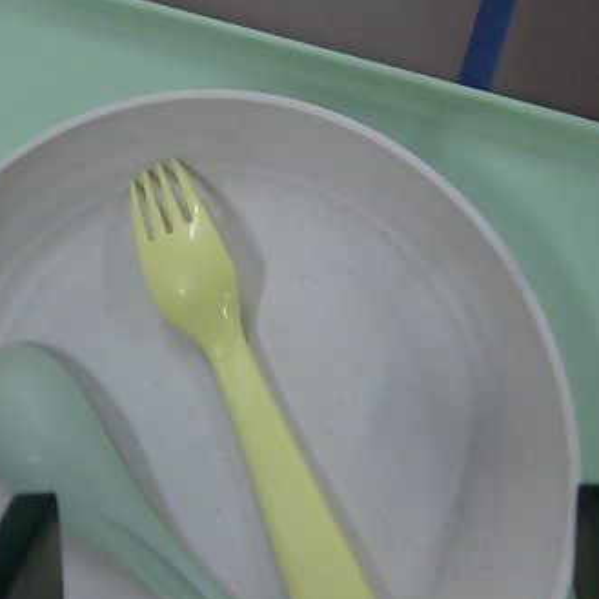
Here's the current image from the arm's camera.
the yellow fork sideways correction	31 mm to the left
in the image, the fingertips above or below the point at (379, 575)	Above
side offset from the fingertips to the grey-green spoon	71 mm to the left
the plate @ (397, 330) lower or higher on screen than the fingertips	Higher
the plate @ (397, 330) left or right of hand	Right
